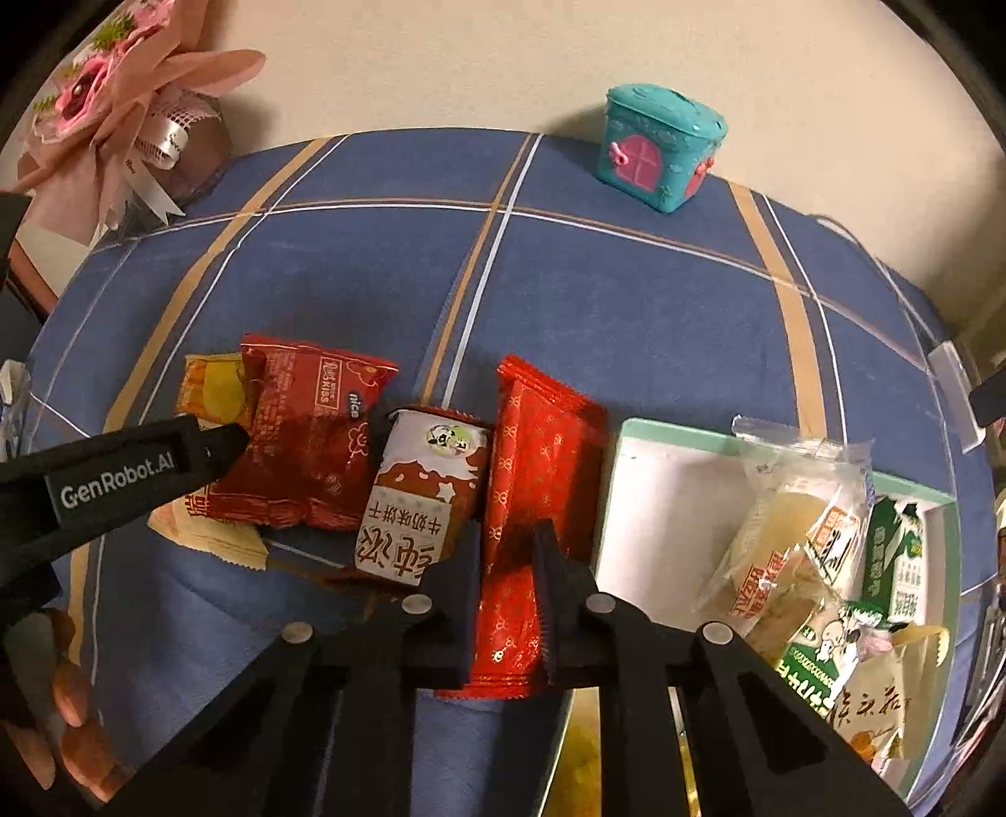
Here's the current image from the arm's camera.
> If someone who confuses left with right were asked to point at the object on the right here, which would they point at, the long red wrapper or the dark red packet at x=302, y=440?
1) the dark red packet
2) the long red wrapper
1
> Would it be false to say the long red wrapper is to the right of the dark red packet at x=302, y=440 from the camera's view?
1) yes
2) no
2
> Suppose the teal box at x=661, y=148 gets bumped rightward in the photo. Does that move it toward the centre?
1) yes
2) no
2
